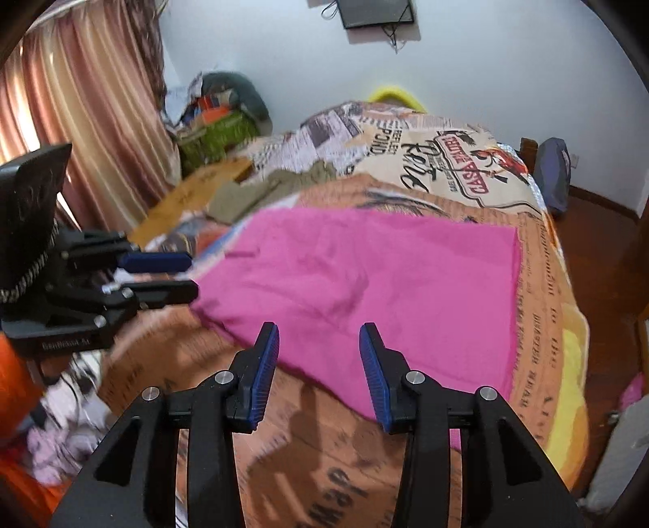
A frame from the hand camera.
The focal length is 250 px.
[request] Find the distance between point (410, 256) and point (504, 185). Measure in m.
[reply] 0.298 m.
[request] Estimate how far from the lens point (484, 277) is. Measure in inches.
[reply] 9.4 in.
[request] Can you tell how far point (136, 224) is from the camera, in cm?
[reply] 139.2 cm.
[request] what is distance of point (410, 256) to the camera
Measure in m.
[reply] 0.262 m.
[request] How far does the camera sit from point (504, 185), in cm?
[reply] 35.1 cm.
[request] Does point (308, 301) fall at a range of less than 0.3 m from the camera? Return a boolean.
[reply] True
